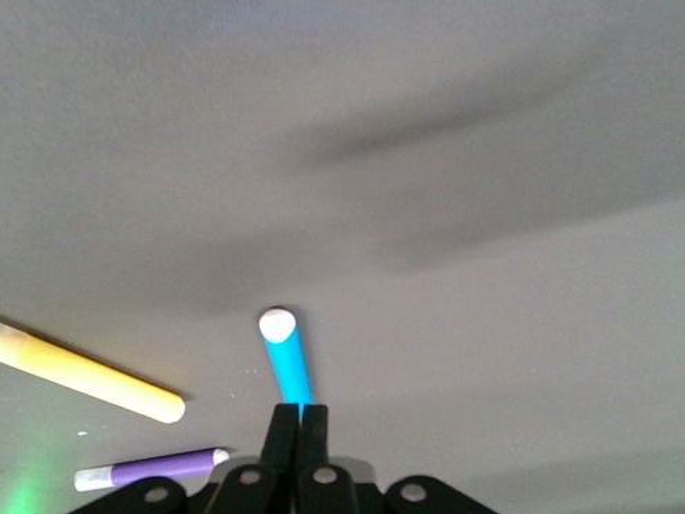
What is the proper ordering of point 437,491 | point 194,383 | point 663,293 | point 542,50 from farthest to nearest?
point 194,383, point 663,293, point 542,50, point 437,491

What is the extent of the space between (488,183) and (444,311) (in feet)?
0.260

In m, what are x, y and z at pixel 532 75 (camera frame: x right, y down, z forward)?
(0.050, -0.048, 0.141)

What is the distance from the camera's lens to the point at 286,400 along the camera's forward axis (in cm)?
28.2

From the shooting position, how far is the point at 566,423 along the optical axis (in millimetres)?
360

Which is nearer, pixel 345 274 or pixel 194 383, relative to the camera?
pixel 345 274

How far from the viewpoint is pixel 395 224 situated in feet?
0.616

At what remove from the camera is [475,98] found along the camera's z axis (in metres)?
0.147

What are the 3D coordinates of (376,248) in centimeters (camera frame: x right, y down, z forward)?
(1.2, -0.3, 19.8)

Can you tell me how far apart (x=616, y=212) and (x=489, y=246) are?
0.145ft

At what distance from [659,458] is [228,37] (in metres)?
0.472

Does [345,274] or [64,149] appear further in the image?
[345,274]

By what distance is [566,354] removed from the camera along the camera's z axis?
0.277 meters

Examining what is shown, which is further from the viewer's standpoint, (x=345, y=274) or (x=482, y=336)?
(x=482, y=336)

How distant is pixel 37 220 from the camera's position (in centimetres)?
17.7

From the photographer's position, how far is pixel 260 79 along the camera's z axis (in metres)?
0.138

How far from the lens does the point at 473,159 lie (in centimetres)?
16.5

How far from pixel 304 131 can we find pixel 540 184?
0.260ft

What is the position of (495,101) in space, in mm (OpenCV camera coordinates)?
(42, -43, 148)

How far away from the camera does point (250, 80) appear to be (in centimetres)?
13.8

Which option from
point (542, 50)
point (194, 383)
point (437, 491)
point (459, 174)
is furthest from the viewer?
point (194, 383)

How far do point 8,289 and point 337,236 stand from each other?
13.4 cm

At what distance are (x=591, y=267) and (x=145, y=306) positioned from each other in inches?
7.19
